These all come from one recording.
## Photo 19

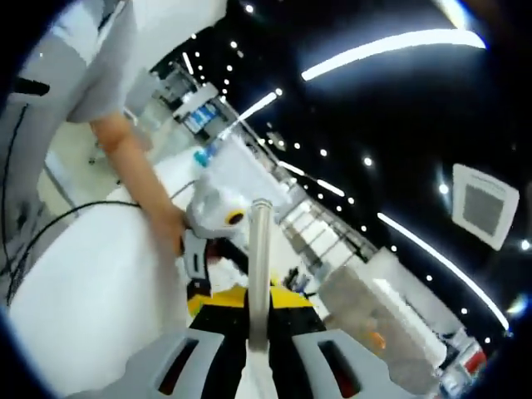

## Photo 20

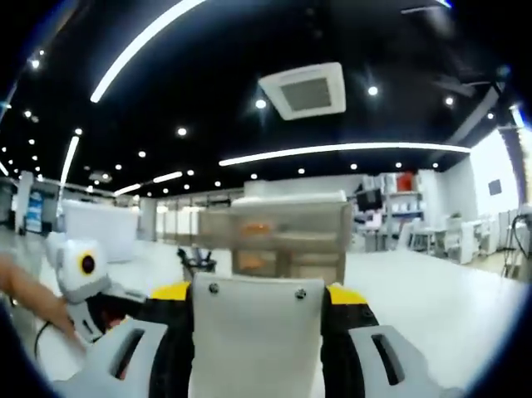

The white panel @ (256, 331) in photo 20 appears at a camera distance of 89 mm.
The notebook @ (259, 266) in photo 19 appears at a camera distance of 87 mm.
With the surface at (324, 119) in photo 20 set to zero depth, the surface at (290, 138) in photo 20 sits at 652 mm.
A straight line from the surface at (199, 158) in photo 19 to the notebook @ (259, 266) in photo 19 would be 1048 mm long.
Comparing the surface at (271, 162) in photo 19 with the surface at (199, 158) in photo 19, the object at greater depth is the surface at (271, 162) in photo 19.
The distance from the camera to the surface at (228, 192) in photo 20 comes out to 5894 mm.
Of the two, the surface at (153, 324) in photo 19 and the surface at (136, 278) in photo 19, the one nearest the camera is the surface at (153, 324) in photo 19.
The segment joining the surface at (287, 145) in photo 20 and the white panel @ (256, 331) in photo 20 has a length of 3826 mm.
